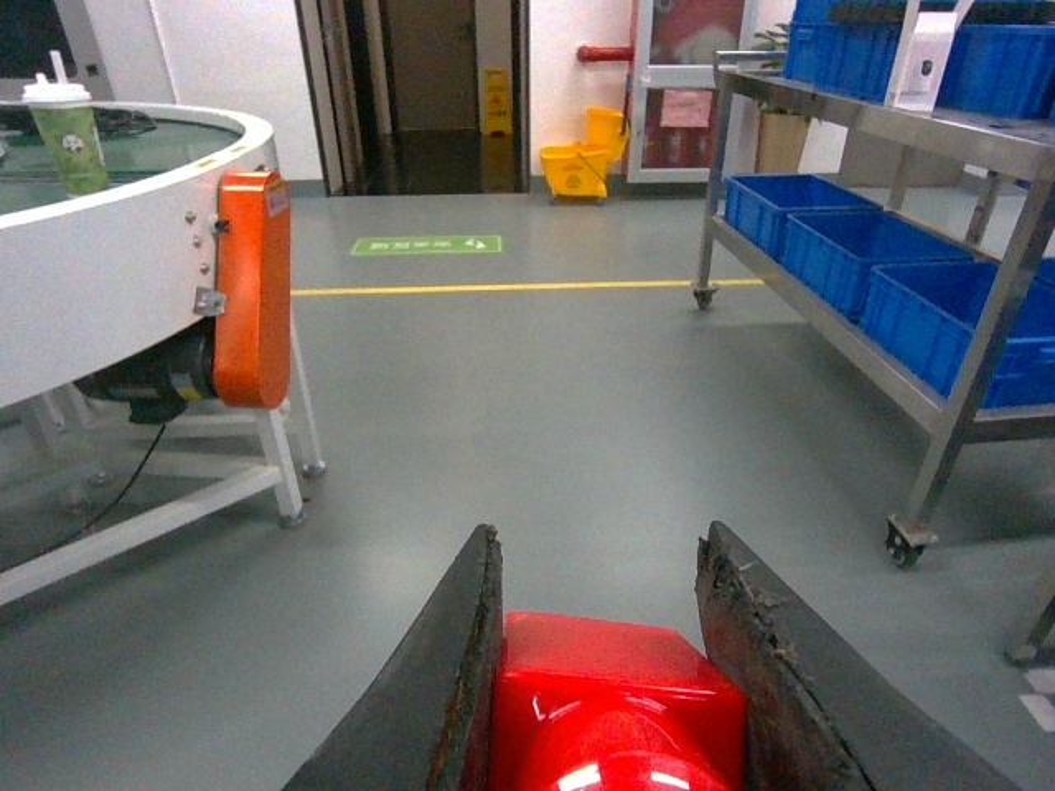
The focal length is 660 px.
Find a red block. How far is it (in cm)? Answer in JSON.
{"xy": [610, 699], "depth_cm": 7.7}
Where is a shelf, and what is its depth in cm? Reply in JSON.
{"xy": [979, 330], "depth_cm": 120.8}
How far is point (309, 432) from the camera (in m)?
1.70
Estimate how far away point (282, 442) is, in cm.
151.3
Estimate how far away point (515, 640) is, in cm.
8.8
